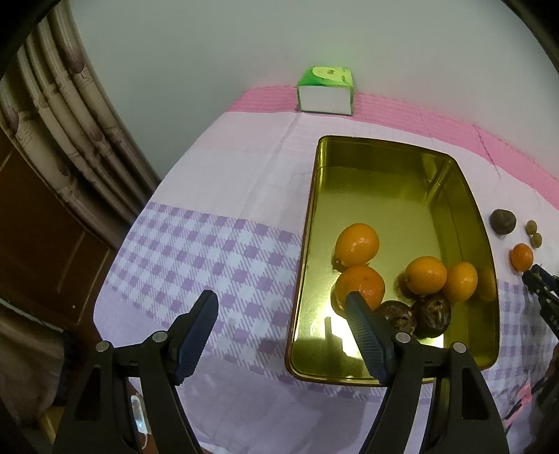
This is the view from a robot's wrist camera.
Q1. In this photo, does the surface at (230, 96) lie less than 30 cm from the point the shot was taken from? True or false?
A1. false

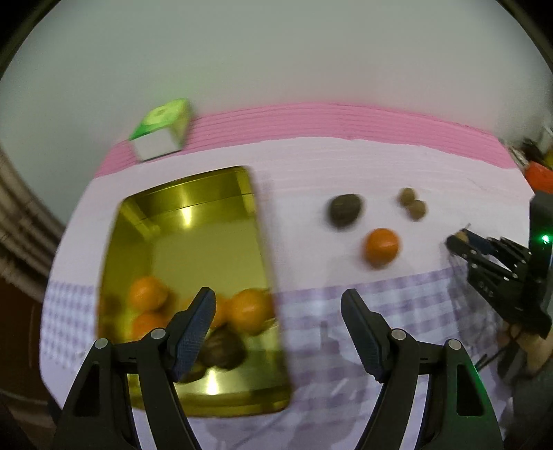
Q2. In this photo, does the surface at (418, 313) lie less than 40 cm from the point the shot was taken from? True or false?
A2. true

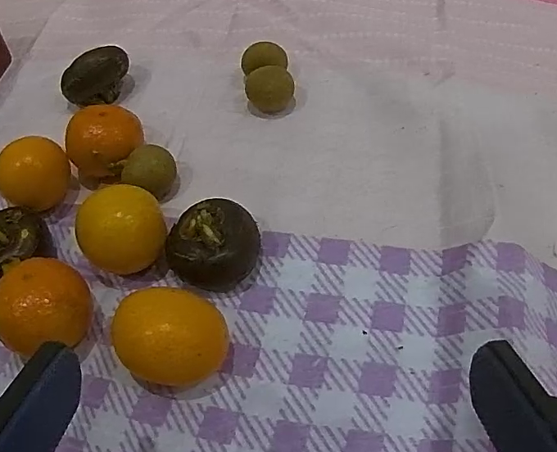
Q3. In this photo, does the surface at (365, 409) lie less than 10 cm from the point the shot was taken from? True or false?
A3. false

